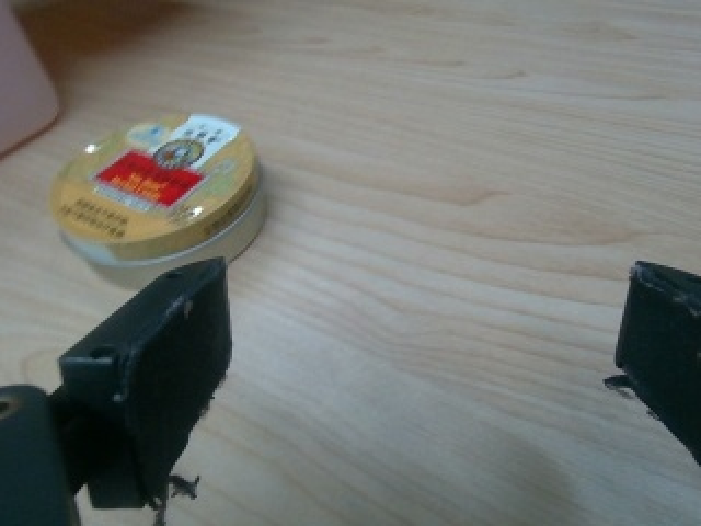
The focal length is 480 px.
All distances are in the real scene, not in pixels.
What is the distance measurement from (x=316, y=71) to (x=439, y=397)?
197 mm

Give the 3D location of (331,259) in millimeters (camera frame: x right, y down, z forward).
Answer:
(-6, -1, 165)

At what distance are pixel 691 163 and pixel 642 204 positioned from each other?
3.6 cm

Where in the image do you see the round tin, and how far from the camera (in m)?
(156, 189), 0.160 m

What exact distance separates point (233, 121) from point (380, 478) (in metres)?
0.179

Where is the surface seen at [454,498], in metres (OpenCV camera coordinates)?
(0.024, 0.055, 0.110)

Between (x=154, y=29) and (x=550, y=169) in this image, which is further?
(x=154, y=29)

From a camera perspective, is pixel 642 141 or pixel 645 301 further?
pixel 642 141

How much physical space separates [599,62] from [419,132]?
0.374 ft

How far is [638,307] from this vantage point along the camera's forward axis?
82 mm

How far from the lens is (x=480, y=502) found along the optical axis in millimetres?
109

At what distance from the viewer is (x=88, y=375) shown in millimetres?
62

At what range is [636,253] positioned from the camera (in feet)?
0.506

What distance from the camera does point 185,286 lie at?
0.268ft

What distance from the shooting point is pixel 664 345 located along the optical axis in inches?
3.02

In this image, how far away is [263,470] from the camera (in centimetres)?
11.9

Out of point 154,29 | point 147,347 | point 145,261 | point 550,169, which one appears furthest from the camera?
point 154,29

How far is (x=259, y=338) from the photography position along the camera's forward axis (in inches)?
5.76
